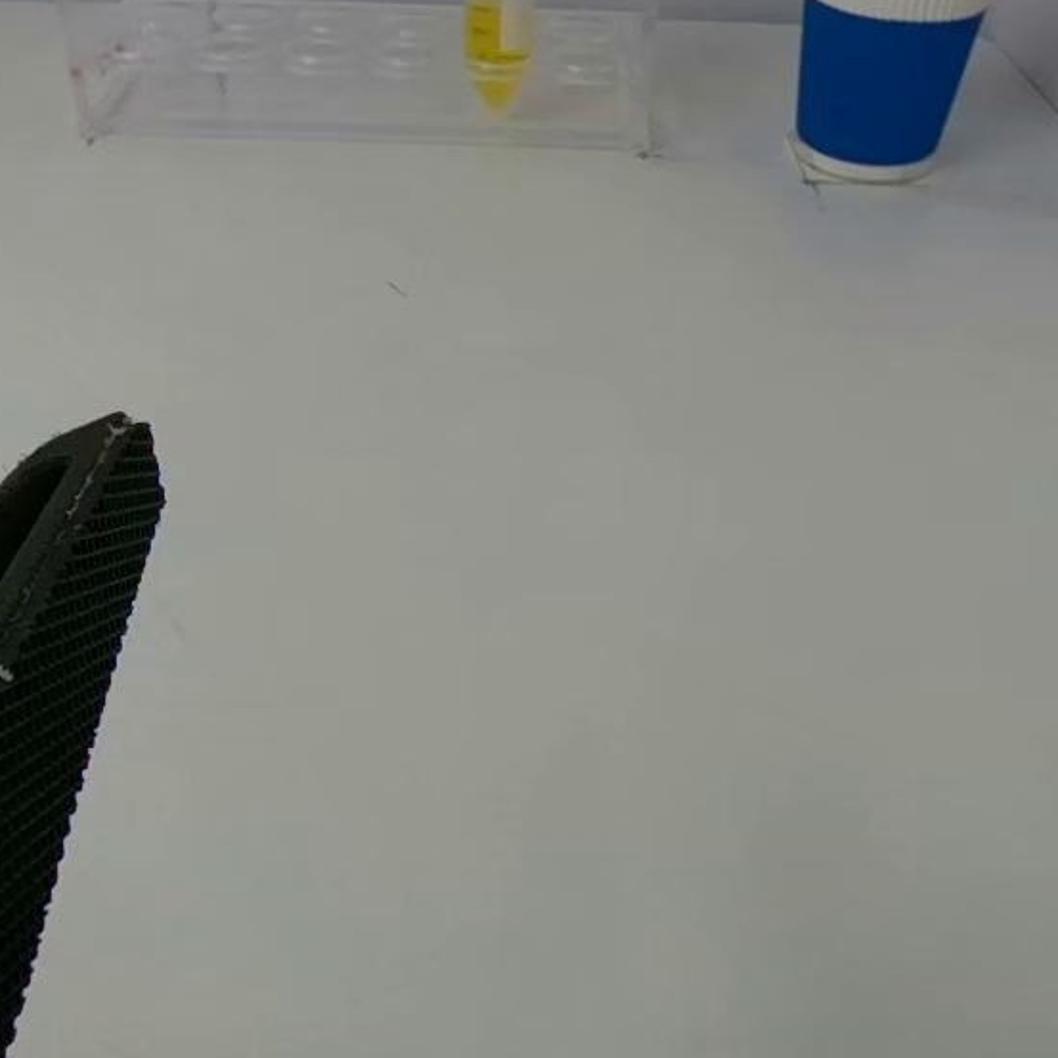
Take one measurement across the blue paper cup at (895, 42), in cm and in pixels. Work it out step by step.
Actual size ≈ 6.3 cm
Edge pixels: (802, 38), (970, 47)
Apparent size = sqrt((970 - 802)^2 + (47 - 38)^2) = 168 px
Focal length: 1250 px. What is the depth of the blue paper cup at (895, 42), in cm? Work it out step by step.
Distance = focal length * actual size / apparent size = 1250 * 6.3 / 168 = 46.9 cm
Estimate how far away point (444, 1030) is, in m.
0.221
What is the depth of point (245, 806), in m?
0.258
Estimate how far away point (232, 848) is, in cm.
25.0
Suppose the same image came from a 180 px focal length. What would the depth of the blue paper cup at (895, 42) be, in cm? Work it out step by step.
Distance = focal length * actual size / apparent size = 180 * 6.3 / 168 = 6.8 cm
